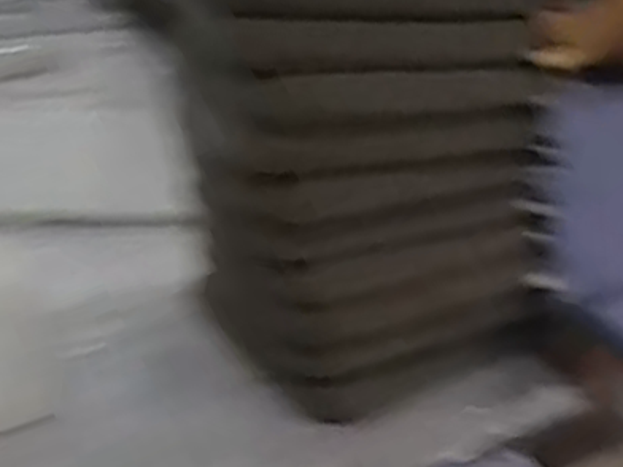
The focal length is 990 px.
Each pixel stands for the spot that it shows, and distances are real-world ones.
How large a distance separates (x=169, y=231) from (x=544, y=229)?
2.461 ft

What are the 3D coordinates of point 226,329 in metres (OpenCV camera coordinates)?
(-0.121, 0.138, 1.435)

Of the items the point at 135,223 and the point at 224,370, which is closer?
the point at 224,370

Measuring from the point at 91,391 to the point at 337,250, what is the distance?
0.38m

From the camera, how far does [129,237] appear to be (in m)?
1.86

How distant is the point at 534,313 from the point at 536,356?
7.5cm

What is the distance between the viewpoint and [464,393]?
56.26 inches

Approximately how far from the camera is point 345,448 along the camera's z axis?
127.7 centimetres

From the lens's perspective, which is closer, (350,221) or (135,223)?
(350,221)

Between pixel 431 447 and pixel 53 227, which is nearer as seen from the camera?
pixel 431 447

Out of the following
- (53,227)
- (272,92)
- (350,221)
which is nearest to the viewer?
(272,92)

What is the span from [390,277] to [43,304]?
56.1 cm

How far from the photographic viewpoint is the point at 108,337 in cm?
155.3

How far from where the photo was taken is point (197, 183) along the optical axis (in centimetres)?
154.9

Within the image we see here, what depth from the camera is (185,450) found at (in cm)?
130.9

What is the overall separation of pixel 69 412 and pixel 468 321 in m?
0.55

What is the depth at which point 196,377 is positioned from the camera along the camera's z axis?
1.41 metres

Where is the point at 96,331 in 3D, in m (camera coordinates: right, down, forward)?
(-0.329, 0.150, 1.558)

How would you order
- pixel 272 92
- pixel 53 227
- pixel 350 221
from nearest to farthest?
pixel 272 92, pixel 350 221, pixel 53 227

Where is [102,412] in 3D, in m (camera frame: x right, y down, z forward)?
(-0.277, 0.239, 1.352)

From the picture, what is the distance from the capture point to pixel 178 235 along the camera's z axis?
1787 mm

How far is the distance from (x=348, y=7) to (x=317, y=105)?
22.0cm

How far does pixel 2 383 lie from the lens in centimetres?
133.6
